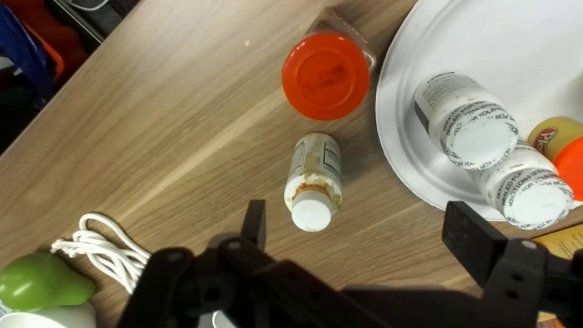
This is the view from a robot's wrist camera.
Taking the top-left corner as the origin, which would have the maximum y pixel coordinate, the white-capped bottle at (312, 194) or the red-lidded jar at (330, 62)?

the white-capped bottle

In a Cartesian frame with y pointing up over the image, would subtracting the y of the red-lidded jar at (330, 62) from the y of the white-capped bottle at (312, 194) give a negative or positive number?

negative

